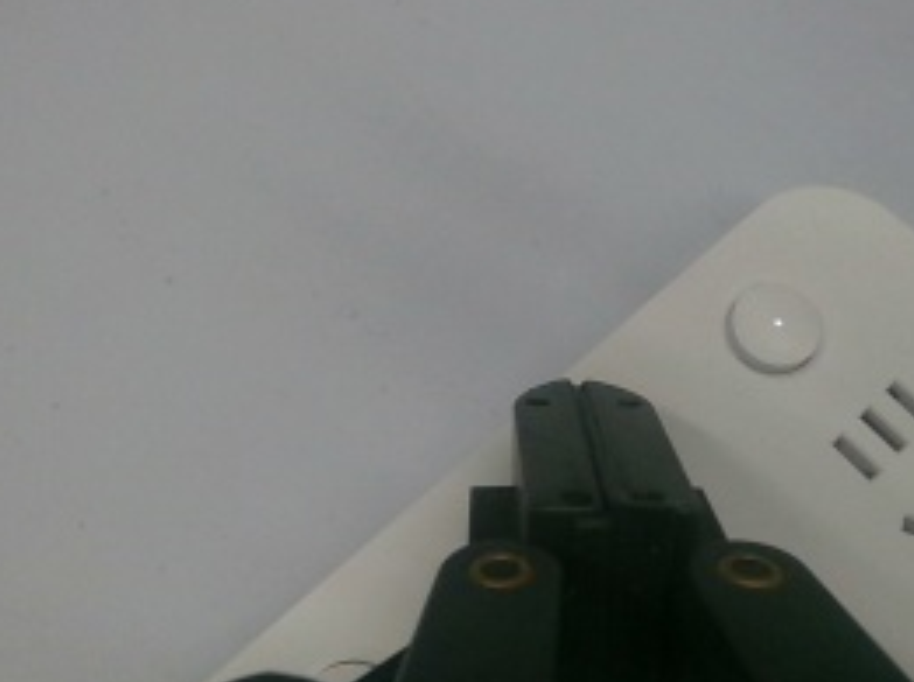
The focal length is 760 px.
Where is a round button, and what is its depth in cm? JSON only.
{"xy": [772, 327], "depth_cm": 11.7}
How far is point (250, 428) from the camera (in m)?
0.143
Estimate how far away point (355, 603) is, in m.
0.104
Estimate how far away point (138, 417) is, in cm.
14.3
